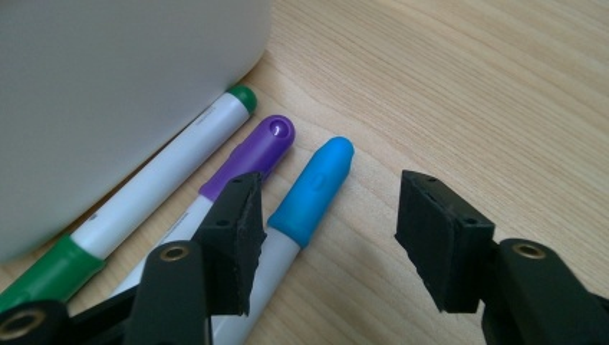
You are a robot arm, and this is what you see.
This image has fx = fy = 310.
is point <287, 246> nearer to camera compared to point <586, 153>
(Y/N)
Y

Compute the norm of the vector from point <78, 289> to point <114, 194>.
approx 3.6 cm

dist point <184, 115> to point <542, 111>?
I'd say 16.5 cm.

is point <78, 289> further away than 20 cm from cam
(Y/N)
N

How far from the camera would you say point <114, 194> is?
I'd estimate 12.5 cm.

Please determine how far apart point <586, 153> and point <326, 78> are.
Straight line: 12.3 cm.

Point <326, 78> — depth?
Around 15.6 cm.

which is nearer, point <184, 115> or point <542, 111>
That would be point <184, 115>.

